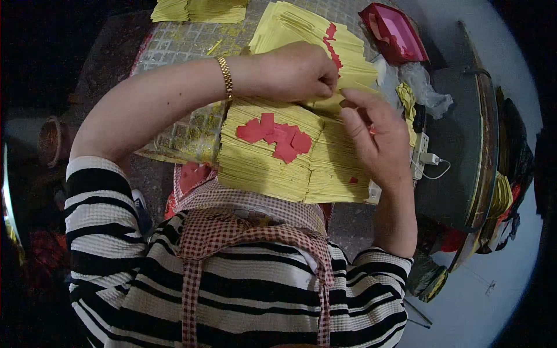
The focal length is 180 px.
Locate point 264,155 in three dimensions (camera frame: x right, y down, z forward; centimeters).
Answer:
(-1.2, -2.1, 20.3)

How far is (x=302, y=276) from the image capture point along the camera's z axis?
17.2 centimetres

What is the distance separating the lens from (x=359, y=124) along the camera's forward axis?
0.17 meters

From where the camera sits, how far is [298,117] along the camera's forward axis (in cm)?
20.5

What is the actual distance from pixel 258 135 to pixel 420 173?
501mm

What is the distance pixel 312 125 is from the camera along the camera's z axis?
211mm

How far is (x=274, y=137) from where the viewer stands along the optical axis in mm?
200

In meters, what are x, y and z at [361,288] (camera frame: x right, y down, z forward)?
(0.120, 0.160, 0.189)

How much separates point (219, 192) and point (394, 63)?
573mm

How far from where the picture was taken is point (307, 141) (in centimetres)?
21.1

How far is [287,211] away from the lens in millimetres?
281

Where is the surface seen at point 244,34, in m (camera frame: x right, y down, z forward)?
(-0.063, -0.285, 0.282)

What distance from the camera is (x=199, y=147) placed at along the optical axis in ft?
0.98

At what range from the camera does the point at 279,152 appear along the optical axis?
0.21 metres

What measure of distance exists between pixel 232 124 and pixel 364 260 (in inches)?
11.18

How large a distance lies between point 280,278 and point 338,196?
0.14m

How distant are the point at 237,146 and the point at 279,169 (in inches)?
2.22
